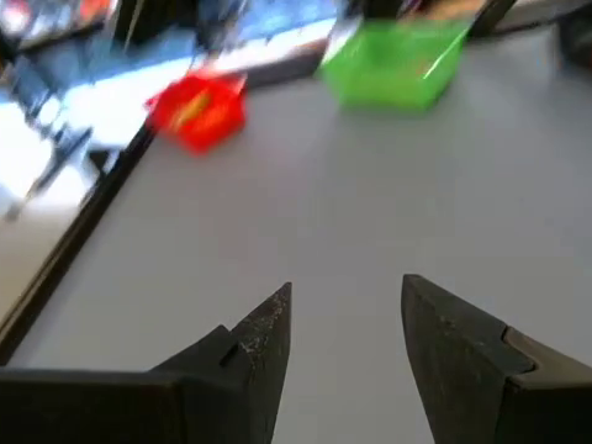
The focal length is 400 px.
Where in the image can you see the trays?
(392, 72)

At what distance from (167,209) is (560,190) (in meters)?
0.406

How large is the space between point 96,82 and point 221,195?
347.9 centimetres

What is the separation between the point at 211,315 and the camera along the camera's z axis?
347mm

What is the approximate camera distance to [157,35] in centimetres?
36.7

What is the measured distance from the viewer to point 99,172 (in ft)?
1.938

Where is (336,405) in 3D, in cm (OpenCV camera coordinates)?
(2.7, 12.2, 26.3)

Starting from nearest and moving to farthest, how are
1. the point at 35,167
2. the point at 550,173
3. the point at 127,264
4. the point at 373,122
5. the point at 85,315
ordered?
the point at 550,173 < the point at 85,315 < the point at 127,264 < the point at 373,122 < the point at 35,167

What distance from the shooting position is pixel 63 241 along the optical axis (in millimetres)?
473

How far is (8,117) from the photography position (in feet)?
10.631

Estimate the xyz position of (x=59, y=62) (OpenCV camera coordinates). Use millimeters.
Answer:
(-1922, -1300, 3252)

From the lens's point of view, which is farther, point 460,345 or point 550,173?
point 550,173

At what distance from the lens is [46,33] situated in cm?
187.8

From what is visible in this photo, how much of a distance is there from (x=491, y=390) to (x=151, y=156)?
23.29 inches

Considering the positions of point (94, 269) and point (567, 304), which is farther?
point (94, 269)

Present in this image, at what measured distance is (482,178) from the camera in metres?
0.370

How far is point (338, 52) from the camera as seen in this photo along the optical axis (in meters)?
0.531

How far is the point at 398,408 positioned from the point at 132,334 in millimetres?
238
